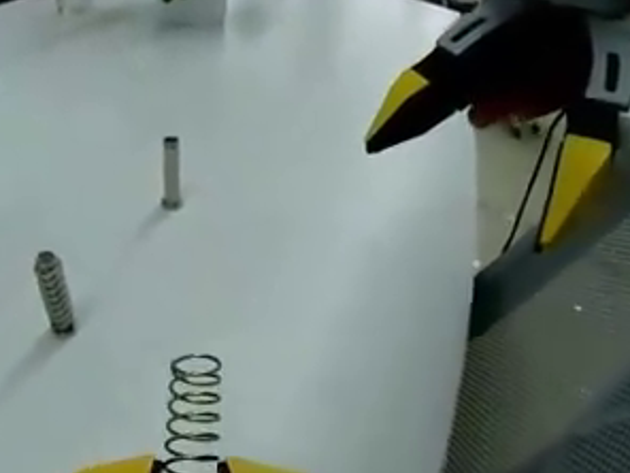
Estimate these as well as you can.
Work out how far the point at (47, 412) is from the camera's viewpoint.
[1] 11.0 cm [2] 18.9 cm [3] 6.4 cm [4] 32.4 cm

2

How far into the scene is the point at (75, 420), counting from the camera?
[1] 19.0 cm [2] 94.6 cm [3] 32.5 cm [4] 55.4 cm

1

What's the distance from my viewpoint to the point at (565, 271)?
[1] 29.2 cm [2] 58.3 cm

1

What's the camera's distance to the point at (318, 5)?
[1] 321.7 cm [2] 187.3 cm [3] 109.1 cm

3

